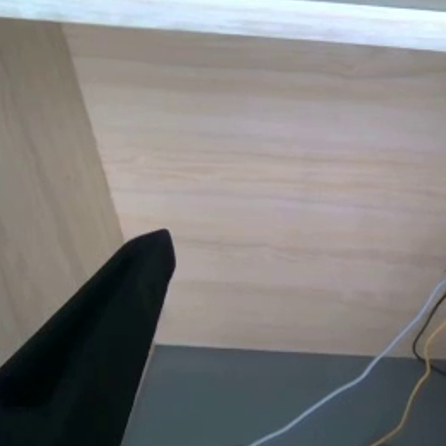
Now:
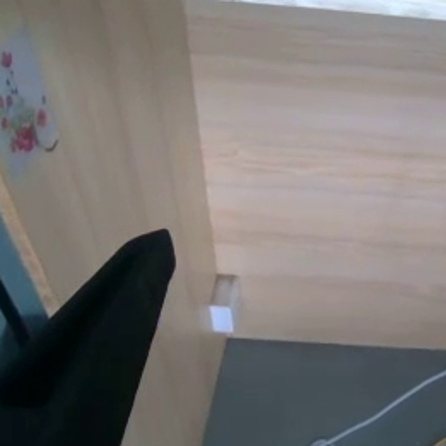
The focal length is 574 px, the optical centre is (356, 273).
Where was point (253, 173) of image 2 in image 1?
[155, 177]
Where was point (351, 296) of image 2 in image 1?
[273, 302]
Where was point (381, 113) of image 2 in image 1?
[275, 116]
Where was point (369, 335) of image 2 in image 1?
[299, 342]
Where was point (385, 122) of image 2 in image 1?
[280, 125]
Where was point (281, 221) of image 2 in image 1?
[190, 226]
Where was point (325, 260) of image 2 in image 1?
[241, 266]
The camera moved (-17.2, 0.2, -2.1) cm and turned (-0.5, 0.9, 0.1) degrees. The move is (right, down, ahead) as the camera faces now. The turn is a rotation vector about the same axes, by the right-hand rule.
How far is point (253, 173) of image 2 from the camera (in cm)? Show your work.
In image 1: (155, 177)
Lens distortion: small
With the camera's turn undone = (155, 177) rotated by (0.5, -0.9, -0.1) degrees = (144, 172)
Disparity in x = 144 - 253 = -109 px
Pixels from centre = 144 - 356 = -212 px
Depth = (focal length * move right - pixels from centre * move ahead) / disparity = (574 * (-17.2) - (-212) * (-2.1)) / (-109) = (-9872.8 - 445.2) / (-109) = -10318 / (-109) = 94.7 cm
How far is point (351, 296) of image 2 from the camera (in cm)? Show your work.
In image 1: (273, 302)
Lens distortion: small
With the camera's turn undone = (273, 302) rotated by (0.5, -0.9, -0.1) degrees = (264, 297)
Disparity in x = 264 - 351 = -87 px
Pixels from centre = 264 - 356 = -92 px
Depth = (focal length * move right - pixels from centre * move ahead) / disparity = (574 * (-17.2) - (-92) * (-2.1)) / (-87) = (-9872.8 - 193.2) / (-87) = -10066 / (-87) = 115.7 cm
